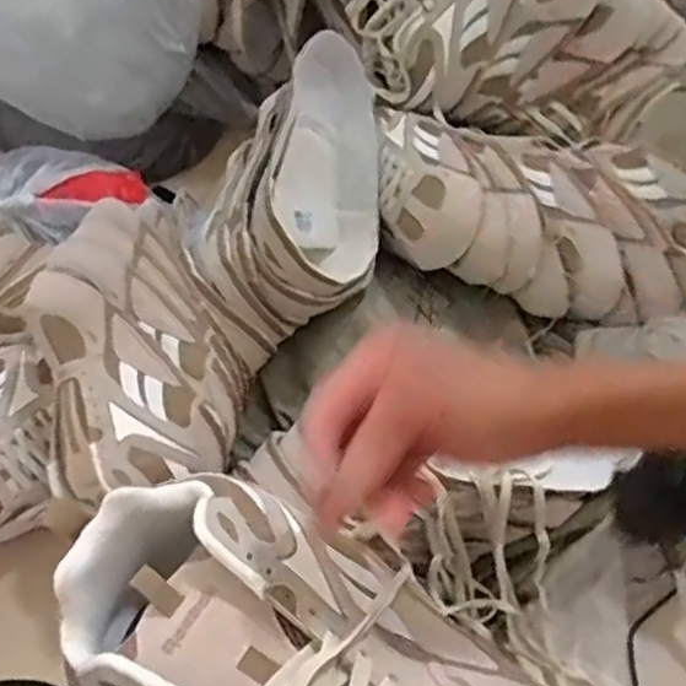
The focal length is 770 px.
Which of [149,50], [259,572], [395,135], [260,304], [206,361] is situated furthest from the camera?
[149,50]

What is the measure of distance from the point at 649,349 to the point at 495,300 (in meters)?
0.160

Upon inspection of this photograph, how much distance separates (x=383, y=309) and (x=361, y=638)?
1.586 ft

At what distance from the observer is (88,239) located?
703 mm

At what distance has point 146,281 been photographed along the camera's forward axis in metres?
0.691

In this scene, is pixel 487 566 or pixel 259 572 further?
pixel 487 566

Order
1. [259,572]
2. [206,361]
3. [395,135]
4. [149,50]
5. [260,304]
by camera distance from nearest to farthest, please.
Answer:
[259,572] → [206,361] → [260,304] → [395,135] → [149,50]

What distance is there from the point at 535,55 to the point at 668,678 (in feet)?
2.065

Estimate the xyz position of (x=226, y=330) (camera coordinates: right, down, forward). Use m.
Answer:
(-0.106, -0.011, 0.703)

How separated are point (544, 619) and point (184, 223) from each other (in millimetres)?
555

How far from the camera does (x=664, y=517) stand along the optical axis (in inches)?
13.58

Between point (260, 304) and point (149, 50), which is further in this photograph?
point (149, 50)

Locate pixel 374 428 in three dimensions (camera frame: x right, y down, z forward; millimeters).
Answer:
(13, 35, 311)

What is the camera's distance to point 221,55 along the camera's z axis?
3.441ft

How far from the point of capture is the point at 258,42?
3.320ft

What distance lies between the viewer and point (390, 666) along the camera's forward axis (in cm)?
33.2

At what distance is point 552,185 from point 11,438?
0.575 metres

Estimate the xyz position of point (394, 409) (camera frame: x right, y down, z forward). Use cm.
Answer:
(2.0, 2.6, 30.8)

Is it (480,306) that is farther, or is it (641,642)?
(480,306)

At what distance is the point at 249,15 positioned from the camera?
0.986 m

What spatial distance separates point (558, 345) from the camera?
2.584 ft

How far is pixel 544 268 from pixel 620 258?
0.268 feet

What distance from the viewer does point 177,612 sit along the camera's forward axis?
1.113ft
